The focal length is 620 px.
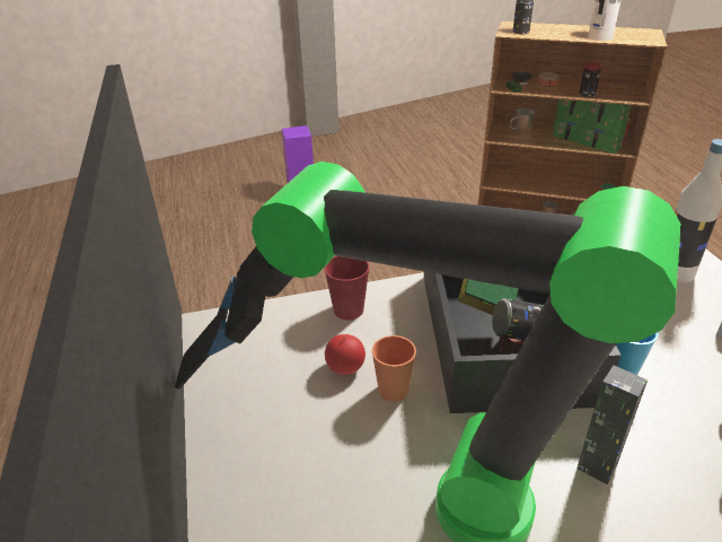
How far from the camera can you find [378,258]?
693mm

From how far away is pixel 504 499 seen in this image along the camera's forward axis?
75.6 cm

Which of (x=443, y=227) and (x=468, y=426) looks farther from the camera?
(x=468, y=426)

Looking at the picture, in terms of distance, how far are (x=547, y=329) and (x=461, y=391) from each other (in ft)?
1.304

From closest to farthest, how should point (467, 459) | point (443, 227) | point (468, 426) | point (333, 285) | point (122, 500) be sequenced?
point (122, 500), point (443, 227), point (467, 459), point (468, 426), point (333, 285)

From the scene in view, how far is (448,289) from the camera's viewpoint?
129.2 centimetres

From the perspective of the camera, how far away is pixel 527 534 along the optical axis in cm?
83.3

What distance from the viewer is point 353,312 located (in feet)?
3.975

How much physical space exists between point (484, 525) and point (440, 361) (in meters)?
0.355

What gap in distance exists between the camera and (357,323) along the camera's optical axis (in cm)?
121.5

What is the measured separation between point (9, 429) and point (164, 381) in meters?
1.726

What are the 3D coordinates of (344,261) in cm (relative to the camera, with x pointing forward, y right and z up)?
(122.5, -3.3, 1.9)

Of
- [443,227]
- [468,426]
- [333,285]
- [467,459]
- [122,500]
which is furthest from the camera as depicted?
[333,285]

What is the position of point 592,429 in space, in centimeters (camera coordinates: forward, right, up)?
(87.5, 33.0, -22.5)

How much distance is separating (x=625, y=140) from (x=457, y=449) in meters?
2.147

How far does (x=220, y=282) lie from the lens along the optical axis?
2.915 metres

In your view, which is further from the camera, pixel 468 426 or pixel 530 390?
pixel 468 426

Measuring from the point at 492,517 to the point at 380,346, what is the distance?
0.344 m

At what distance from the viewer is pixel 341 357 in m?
1.061

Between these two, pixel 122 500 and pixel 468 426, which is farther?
pixel 468 426

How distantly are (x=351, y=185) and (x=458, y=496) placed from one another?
16.51 inches

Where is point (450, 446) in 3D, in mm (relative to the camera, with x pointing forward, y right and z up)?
(972, 142, -277)

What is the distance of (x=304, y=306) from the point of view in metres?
1.262
